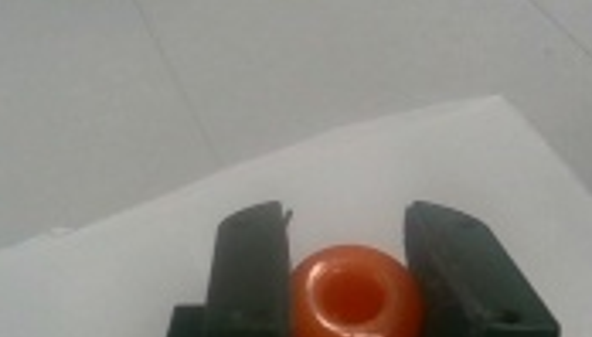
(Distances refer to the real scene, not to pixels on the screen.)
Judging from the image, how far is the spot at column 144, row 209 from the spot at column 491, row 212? 2.6 inches
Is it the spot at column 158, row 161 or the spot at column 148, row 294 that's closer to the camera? the spot at column 148, row 294
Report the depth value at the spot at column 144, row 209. 5.6 inches
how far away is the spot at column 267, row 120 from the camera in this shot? 6.3 inches
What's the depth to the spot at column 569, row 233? 5.5 inches
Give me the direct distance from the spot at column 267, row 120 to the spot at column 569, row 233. 2.6 inches
